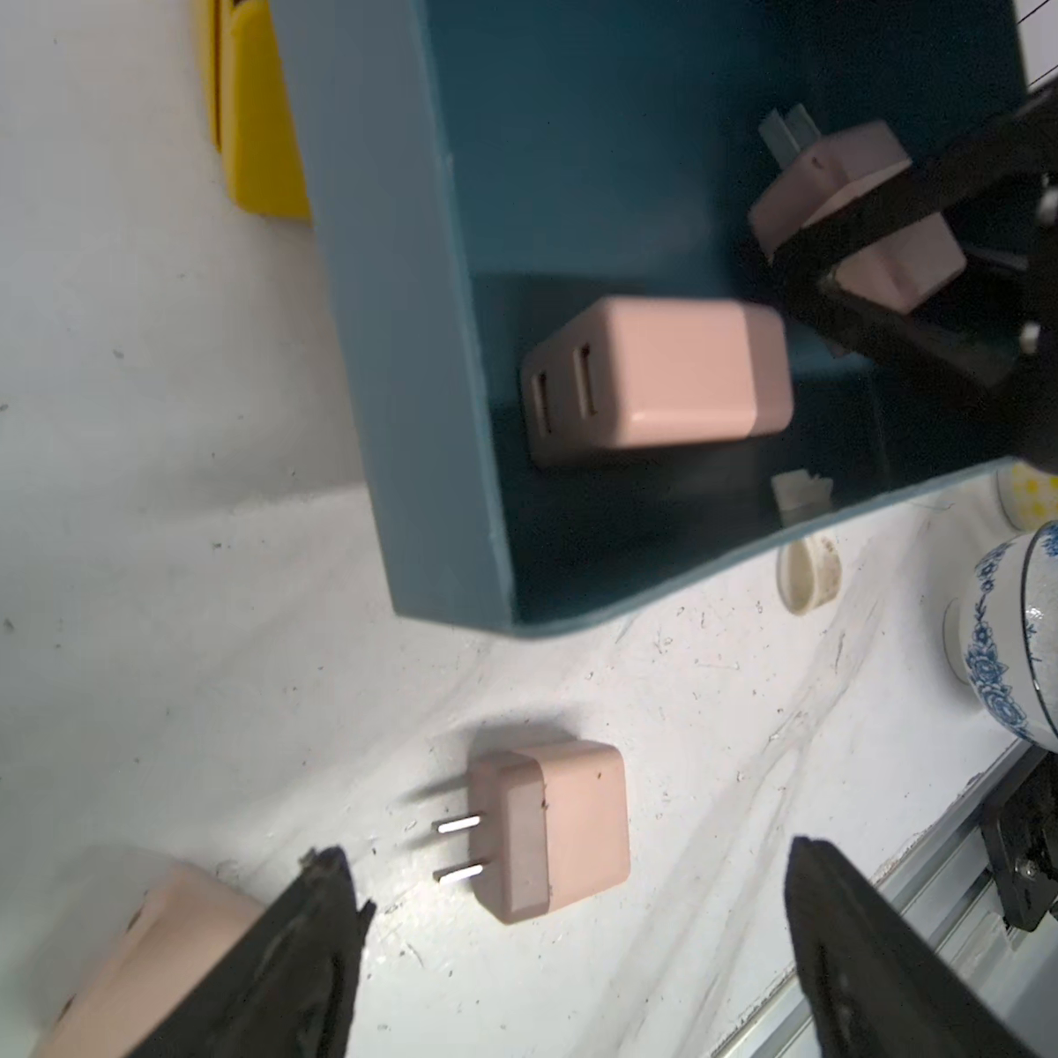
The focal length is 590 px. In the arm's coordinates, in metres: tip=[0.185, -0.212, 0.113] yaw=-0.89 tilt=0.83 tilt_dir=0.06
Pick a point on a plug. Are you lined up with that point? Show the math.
Plug: pixel (547, 795)
Spot straight below the gripper: (376, 762)
Offset right in the image ~ 0.044 m
Offset up in the image ~ -0.010 m
Image right, in the arm's axes = (cos(yaw), sin(yaw)) = (cos(-0.89), sin(-0.89)) = (0.629, -0.777)
Image up, in the arm's axes = (-sin(yaw), cos(yaw)) = (0.777, 0.629)
Move = offset right * image right + offset up * image up = 0.044 * (0.629, -0.777) + (-0.010) * (0.777, 0.629) = (0.020, -0.040) m
New position = tip + move = (0.185, -0.212) + (0.020, -0.040) = (0.205, -0.252) m
Distance to move = sqrt(0.020**2 + (-0.040)**2) = 0.045 m
Lined up (within 0.02 m)? 0.045 >= 0.02, so no
